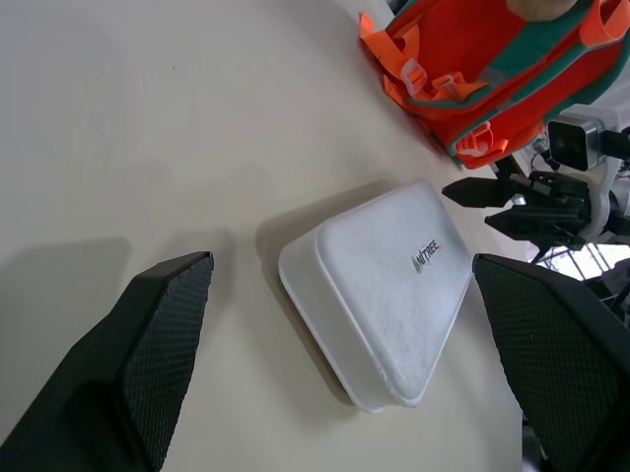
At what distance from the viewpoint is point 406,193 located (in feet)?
0.757

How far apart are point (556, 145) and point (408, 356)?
0.868 ft

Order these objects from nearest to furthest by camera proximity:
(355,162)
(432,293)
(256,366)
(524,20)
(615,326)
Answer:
(615,326), (256,366), (432,293), (355,162), (524,20)

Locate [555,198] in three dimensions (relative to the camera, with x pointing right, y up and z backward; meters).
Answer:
(0.196, 0.031, -0.314)

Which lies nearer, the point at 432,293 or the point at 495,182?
the point at 432,293

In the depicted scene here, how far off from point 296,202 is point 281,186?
0.012m

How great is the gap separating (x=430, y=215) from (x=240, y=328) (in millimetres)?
156

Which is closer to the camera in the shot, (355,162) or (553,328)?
(553,328)

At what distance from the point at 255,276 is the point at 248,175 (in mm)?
49

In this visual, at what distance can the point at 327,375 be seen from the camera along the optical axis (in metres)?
0.163

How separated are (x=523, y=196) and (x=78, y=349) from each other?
0.367 m

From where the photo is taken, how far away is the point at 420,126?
0.463 meters

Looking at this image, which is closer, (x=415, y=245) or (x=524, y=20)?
(x=415, y=245)

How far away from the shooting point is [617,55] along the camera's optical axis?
40.2 centimetres

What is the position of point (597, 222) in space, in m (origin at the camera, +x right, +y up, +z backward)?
(0.226, 0.011, -0.306)

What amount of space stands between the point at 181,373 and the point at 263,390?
62mm

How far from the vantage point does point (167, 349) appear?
7.1 cm

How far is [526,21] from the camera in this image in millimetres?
377

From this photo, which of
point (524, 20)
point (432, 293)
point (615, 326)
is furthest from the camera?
point (524, 20)

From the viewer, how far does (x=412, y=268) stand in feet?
0.619

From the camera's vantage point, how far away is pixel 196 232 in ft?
0.470

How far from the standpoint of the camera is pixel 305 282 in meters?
0.146

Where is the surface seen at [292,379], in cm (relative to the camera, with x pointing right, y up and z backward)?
(-0.9, -5.6, -14.8)
